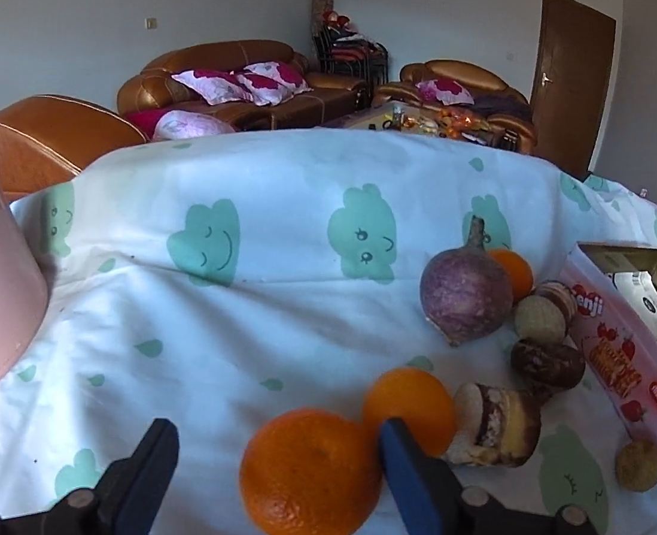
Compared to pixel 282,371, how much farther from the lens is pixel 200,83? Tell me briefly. 1.85 m more distance.
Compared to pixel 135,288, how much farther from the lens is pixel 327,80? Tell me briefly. 3.03 m more distance.
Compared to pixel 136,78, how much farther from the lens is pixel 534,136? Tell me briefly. 0.82 m more distance.
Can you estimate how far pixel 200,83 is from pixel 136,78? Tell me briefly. Estimated: 0.50 m.
